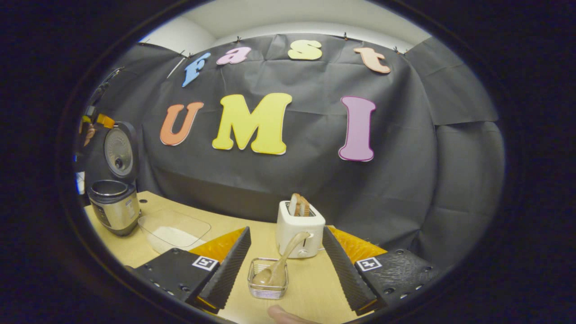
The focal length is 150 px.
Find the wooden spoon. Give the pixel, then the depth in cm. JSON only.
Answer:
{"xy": [281, 263], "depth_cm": 25.0}

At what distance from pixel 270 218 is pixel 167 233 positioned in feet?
1.487

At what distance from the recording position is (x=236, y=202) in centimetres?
62.6

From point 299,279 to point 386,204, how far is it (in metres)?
0.485

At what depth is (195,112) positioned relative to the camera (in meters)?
0.631

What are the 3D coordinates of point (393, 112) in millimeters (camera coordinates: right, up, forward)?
(470, 308, 456)

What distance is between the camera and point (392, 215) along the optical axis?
50.5cm

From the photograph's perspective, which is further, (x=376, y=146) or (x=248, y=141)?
(x=248, y=141)

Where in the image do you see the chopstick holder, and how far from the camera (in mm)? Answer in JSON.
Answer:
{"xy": [268, 280], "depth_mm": 213}

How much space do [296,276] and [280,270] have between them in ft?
0.395

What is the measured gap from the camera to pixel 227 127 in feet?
1.977

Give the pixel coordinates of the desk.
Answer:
[310, 288]

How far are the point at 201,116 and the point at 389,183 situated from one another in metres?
0.957

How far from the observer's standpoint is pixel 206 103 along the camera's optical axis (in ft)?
2.043

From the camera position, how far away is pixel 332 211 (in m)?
0.612

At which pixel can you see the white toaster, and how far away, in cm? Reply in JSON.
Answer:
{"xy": [289, 226], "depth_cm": 35.5}

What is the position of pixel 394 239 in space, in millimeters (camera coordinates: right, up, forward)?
(516, -343, 490)

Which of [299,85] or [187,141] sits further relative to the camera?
[187,141]

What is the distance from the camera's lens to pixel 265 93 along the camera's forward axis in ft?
1.869

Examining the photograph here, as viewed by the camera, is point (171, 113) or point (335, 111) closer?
point (335, 111)

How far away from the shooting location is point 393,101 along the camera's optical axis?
1.457ft
